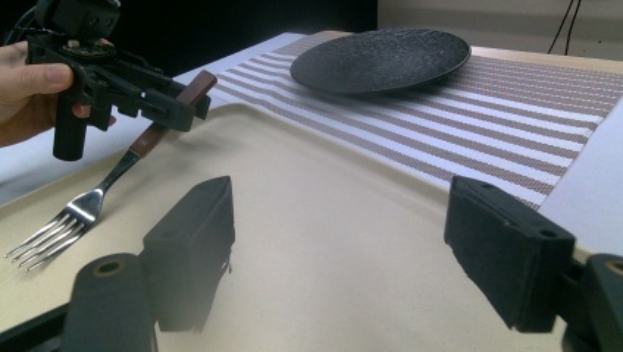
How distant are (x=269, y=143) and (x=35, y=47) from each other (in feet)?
0.618

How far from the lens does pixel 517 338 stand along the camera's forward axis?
13.4 cm

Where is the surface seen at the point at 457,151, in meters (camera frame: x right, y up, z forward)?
(0.113, 0.018, 0.245)

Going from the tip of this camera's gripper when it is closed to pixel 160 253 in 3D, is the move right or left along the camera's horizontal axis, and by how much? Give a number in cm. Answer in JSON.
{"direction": "left", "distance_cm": 3.8}

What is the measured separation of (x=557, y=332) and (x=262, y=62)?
1.571 feet

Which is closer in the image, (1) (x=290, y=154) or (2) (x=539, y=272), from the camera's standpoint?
(2) (x=539, y=272)

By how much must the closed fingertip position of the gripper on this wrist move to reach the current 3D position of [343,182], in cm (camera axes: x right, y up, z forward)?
(1.5, 0.1, 12.1)

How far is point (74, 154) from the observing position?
295mm

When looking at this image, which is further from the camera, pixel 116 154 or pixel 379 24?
pixel 379 24

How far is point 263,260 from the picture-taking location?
19.0 centimetres

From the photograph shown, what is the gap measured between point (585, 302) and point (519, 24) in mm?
1516

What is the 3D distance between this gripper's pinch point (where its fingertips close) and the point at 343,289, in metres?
0.076

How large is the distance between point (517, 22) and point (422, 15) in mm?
398

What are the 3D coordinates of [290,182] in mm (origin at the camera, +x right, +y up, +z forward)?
(-16, -5, 244)

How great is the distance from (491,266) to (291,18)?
105.2 centimetres

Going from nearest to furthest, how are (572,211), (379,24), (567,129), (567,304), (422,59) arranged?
(567,304) → (572,211) → (567,129) → (422,59) → (379,24)

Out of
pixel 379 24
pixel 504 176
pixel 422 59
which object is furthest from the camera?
pixel 379 24

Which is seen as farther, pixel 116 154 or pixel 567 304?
pixel 116 154

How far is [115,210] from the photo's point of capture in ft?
0.831

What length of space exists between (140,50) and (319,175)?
2.148ft

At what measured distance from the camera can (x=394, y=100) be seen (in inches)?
12.87

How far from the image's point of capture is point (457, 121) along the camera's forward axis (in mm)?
279

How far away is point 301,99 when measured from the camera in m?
0.367

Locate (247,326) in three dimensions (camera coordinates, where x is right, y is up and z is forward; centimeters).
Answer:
(-3.2, -7.6, 15.9)

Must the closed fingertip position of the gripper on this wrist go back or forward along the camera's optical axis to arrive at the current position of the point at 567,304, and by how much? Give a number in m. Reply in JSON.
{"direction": "back", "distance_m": 0.047}

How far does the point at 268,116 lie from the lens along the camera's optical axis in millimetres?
323

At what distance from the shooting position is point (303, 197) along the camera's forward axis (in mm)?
228
